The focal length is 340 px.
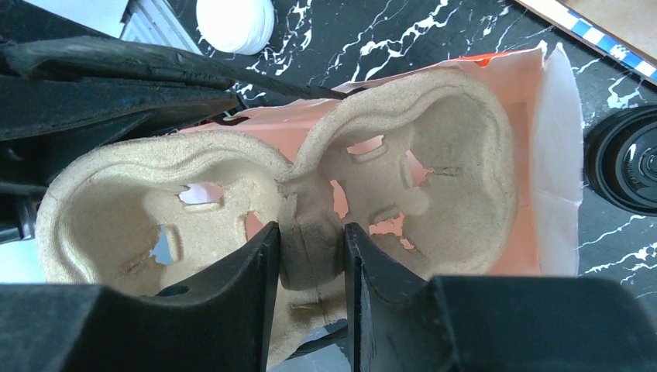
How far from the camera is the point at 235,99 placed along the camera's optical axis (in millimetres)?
148

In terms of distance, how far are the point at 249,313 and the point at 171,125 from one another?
95mm

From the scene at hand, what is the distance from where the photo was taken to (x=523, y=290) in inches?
1.32

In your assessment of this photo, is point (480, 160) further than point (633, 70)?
No

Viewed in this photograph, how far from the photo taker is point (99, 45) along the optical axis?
11.0cm

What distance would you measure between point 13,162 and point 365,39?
368 millimetres

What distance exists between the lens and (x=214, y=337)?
0.202 ft

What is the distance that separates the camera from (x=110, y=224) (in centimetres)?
14.3

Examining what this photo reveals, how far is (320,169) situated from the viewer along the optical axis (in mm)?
143

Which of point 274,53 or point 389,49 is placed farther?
point 274,53

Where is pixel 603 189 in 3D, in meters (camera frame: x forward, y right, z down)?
(0.284, 0.235, 0.000)

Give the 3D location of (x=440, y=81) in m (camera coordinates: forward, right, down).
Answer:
(0.134, 0.045, -0.043)

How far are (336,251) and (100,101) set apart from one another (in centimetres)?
9.8

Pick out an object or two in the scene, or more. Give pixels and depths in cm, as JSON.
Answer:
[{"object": "black lid", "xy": [624, 159], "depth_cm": 26.7}, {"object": "brown pulp cup carrier", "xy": [434, 155], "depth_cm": 16.3}]

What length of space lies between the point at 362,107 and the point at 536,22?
0.296 metres

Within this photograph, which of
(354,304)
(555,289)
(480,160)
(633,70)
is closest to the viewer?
(555,289)

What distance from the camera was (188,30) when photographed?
54.1cm

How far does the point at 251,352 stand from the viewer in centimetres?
9.1
